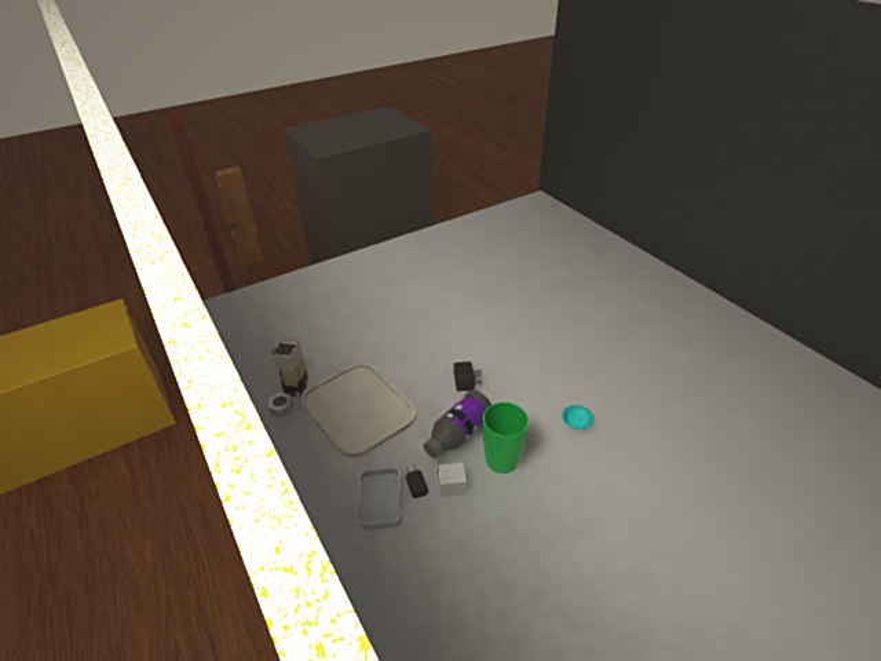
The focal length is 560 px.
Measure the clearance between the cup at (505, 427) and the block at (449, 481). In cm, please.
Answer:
4.0 centimeters
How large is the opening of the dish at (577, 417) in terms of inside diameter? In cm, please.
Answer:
4.7 centimeters
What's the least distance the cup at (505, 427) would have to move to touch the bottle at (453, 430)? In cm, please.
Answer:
2.8 centimeters
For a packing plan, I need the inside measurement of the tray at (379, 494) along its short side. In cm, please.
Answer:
5.8 centimeters
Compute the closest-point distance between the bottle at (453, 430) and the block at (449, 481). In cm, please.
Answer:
2.2 centimeters
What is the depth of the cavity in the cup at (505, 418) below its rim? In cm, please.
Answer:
9.8 centimeters
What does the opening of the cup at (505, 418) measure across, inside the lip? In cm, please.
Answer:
6.5 centimeters
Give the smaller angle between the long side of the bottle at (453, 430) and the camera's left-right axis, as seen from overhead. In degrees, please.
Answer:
50°
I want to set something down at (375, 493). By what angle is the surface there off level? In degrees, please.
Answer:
0°
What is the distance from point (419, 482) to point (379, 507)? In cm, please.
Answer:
6.9 centimeters
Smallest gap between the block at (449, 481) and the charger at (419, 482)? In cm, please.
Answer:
1.8 centimeters
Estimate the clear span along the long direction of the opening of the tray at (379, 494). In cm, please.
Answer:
9.0 centimeters
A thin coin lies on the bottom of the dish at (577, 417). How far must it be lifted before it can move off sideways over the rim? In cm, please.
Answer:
0.9 centimeters
